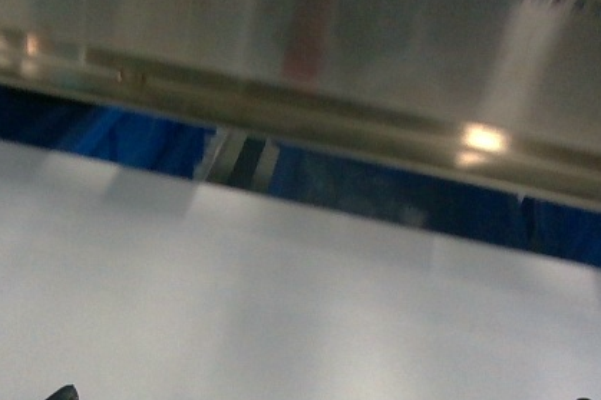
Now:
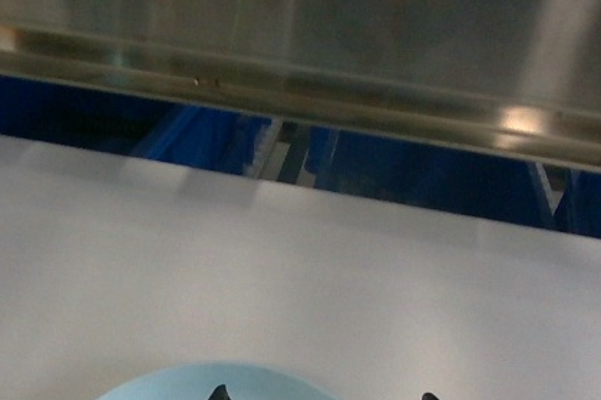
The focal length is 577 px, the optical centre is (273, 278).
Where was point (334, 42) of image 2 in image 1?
[272, 42]
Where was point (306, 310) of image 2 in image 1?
[238, 340]
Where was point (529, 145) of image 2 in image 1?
[492, 167]
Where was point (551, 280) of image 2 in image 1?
[509, 308]
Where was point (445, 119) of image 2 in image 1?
[398, 134]
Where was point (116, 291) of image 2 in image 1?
[24, 315]
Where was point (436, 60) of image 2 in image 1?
[389, 70]
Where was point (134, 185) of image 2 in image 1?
[55, 185]
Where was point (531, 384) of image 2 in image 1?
out of view
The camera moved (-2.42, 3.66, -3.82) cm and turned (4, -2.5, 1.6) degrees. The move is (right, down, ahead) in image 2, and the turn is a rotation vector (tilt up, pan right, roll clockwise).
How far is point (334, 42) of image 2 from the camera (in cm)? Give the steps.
Match in image 1: (272, 42)
Lens distortion: small
With the camera's turn undone = (272, 42) rotated by (-4, 2.5, -1.6) degrees = (291, 87)
Disparity in y = 87 − 42 = 45 px
Pixels from centre = 87 − 278 = -191 px
Depth = (focal length × move down − pixels from centre × move ahead) / disparity = (577 × 3.66 − (-191) × (-3.82)) / 45 = (2111.82 − 729.62) / 45 = 1382.2 / 45 = 30.7 cm
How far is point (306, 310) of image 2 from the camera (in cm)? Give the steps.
Match in image 1: (238, 340)
Lens distortion: small
With the camera's turn undone = (238, 340) rotated by (-4, 2.5, -1.6) degrees = (265, 382)
Disparity in y = 382 − 310 = 72 px
Pixels from centre = 382 − 278 = 104 px
Depth = (focal length × move down − pixels from centre × move ahead) / disparity = (577 × 3.66 − 104 × (-3.82)) / 72 = (2111.82 − (-397.28)) / 72 = 2509.1 / 72 = 34.8 cm
